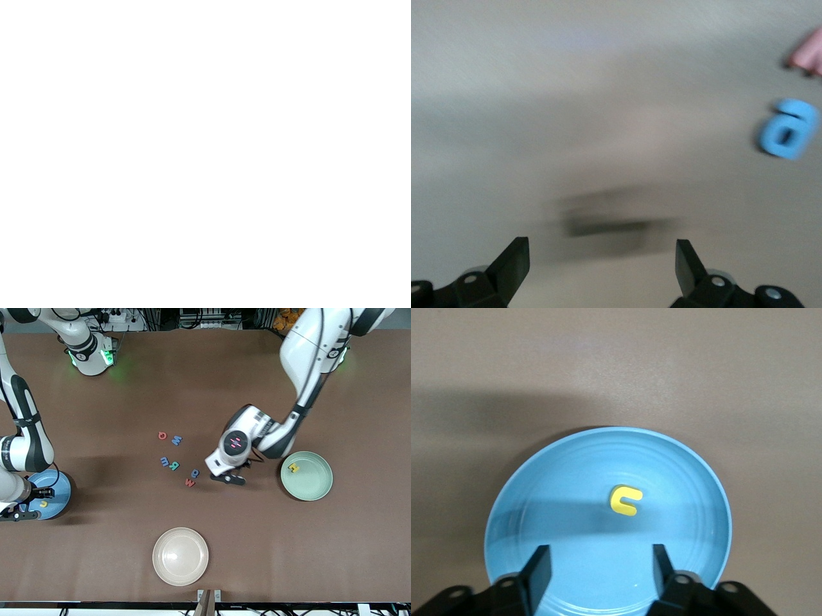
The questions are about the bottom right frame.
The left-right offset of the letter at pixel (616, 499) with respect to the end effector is 1.0 cm to the right.
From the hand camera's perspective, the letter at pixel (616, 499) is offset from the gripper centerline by 2.6 cm up.
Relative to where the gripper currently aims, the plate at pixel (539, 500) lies 5.1 cm to the left and 2.6 cm up.
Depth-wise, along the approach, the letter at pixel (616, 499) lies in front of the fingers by 3.9 cm.
